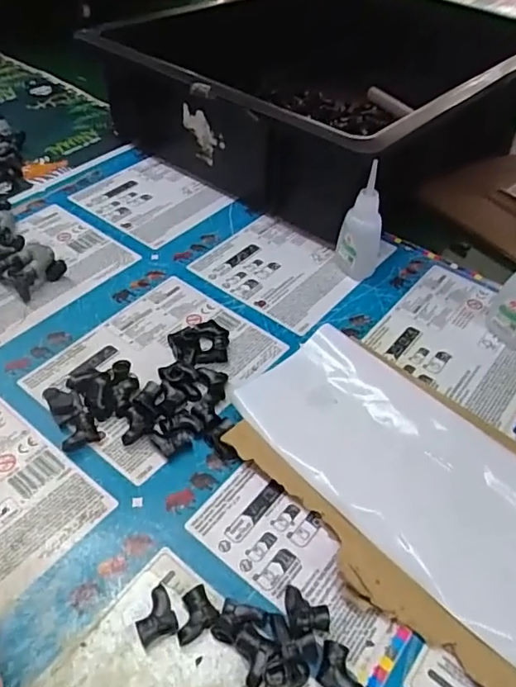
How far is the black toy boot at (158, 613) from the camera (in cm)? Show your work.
Edge pixels: (155, 587), (173, 635)
Physical span ≈ 2.2 cm
Span in pixels = √((173 − 155)² + (635 − 587)²) = 51 px
Focal length ≈ 540 px
Distance = focal length × physical span / span in pixels = 540 × 2.2 / 51 = 23.3 cm
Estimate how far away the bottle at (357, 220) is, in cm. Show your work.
Edge pixels: (377, 159), (350, 278)
Physical span ≈ 8.6 cm
Span in pixels = √((377 − 350)² + (278 − 159)²) = 122 px
Distance = focal length × physical span / span in pixels = 540 × 8.6 / 122 = 38.1 cm
